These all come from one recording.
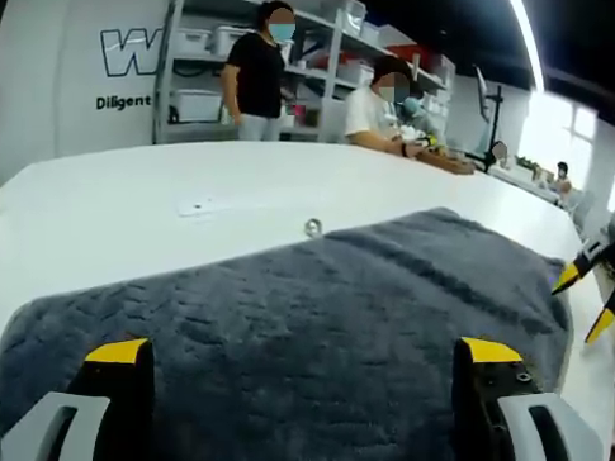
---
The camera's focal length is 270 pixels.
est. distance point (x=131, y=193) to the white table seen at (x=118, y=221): 11.8 centimeters
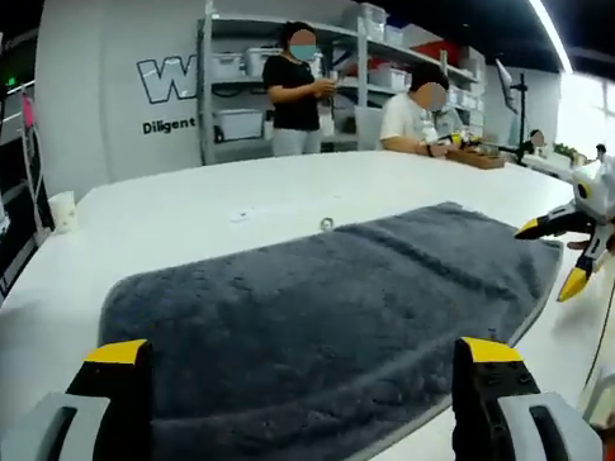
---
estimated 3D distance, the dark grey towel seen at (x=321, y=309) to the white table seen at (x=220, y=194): 48.0 centimeters
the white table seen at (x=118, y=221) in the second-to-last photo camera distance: 29.4 centimeters
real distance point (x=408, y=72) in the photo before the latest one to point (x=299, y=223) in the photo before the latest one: 149.7 centimeters
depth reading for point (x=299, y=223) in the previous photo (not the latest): 36.7 centimeters
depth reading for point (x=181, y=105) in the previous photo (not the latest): 184.4 centimeters
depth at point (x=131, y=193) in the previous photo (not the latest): 38.7 centimeters
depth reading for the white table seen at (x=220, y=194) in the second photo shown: 65.4 centimeters
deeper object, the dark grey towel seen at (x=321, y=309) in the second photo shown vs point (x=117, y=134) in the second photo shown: Point (x=117, y=134) in the second photo shown
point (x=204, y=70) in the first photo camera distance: 210.0 centimeters
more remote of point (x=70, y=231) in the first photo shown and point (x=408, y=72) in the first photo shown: Point (x=408, y=72) in the first photo shown
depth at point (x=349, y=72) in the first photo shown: 263.8 centimeters
